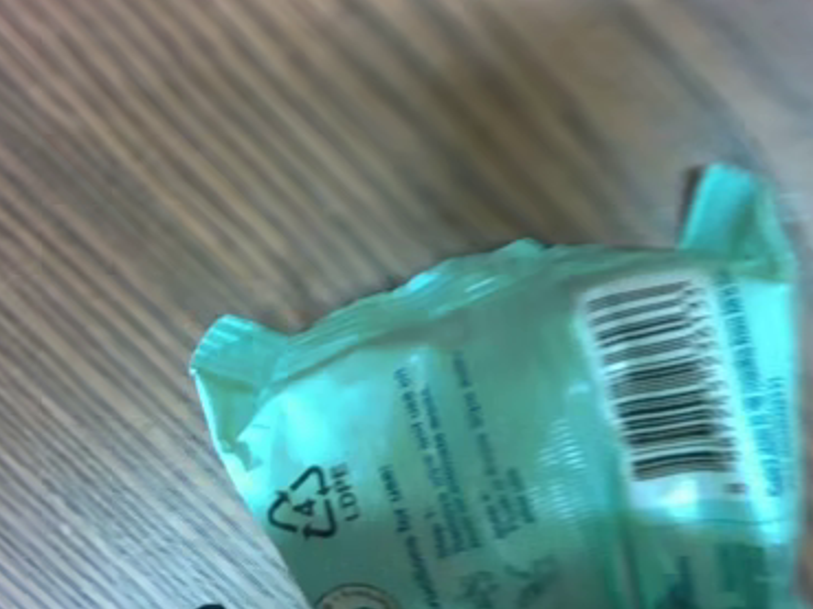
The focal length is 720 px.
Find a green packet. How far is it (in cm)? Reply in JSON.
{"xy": [510, 445], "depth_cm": 9.2}
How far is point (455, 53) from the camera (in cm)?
10.2
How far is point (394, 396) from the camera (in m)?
0.093
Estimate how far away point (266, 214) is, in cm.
11.0
